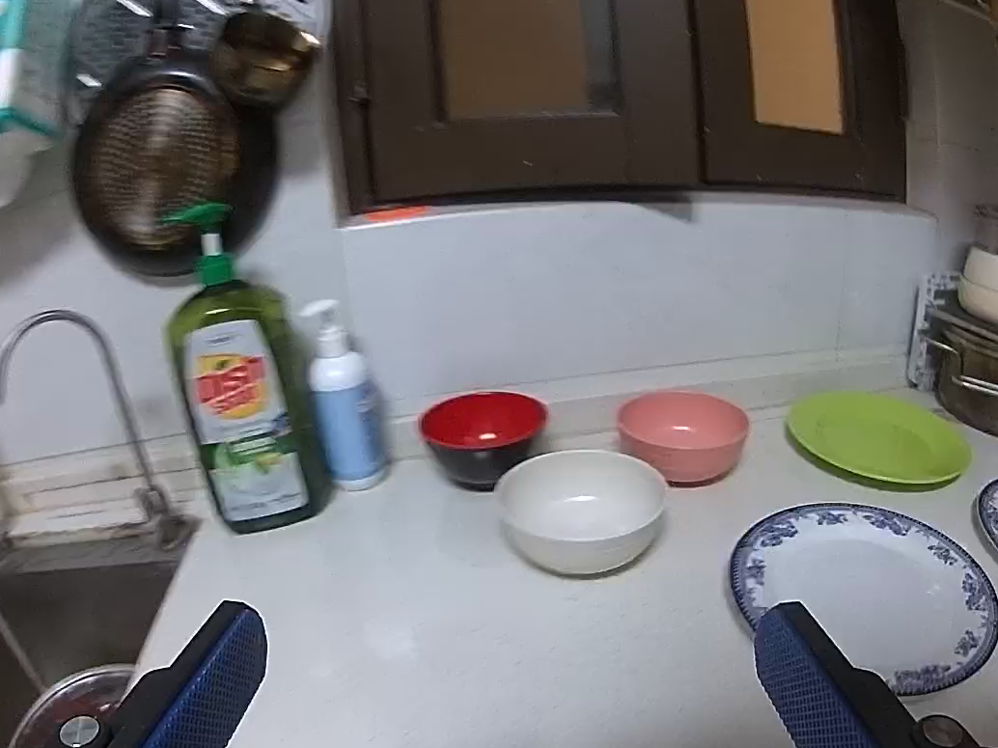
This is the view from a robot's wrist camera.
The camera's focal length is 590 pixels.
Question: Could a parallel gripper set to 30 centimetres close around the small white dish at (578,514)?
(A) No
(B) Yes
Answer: (B) Yes

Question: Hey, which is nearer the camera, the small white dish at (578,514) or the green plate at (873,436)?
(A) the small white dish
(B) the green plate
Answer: (A) the small white dish

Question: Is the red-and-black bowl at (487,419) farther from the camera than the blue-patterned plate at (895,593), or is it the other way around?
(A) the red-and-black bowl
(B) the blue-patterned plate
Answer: (A) the red-and-black bowl

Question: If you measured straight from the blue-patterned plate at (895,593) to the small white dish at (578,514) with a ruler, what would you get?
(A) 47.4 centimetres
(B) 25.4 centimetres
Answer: (B) 25.4 centimetres

